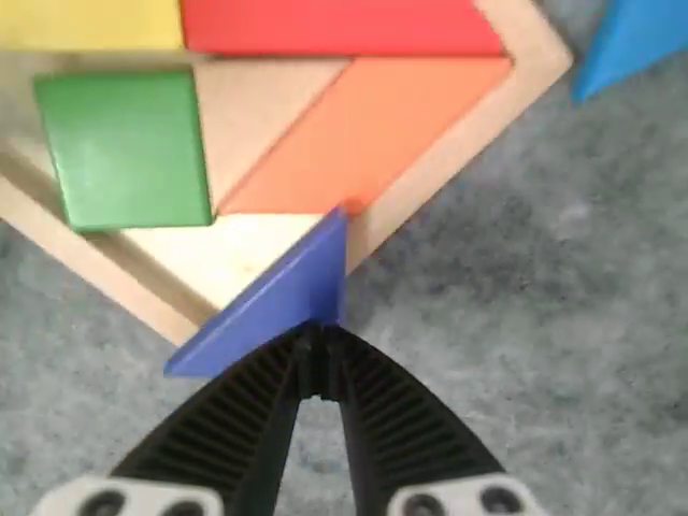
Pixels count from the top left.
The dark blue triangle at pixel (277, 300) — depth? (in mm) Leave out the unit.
127

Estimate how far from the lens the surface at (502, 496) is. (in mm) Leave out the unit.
73

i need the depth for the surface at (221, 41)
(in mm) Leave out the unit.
106

